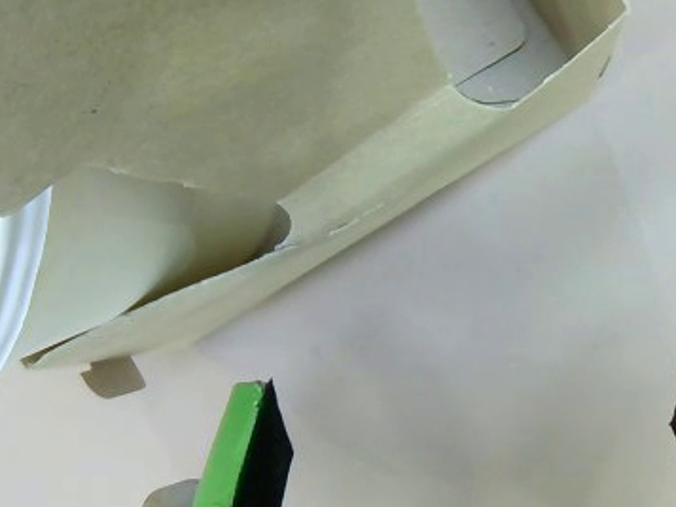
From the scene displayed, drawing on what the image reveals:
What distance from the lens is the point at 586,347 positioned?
0.736 feet

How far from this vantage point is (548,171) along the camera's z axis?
0.23 metres

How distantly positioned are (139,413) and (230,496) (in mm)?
183

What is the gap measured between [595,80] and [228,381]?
0.568ft

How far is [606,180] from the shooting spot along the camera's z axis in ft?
0.73

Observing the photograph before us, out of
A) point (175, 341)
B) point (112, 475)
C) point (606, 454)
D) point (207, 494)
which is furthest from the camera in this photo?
point (112, 475)

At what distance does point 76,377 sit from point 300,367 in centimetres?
10.5

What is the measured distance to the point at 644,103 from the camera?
219 millimetres

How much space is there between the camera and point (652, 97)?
0.22m

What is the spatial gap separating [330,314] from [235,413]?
12.6 cm

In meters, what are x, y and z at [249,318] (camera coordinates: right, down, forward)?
(-0.034, 0.025, 0.260)

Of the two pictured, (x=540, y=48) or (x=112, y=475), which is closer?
(x=540, y=48)

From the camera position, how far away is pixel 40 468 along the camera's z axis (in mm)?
291

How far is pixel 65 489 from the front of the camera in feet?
0.94

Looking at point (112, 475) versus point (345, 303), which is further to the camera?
point (112, 475)

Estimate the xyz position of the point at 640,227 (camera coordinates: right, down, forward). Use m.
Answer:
(0.103, -0.008, 0.219)

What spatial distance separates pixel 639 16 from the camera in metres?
0.22
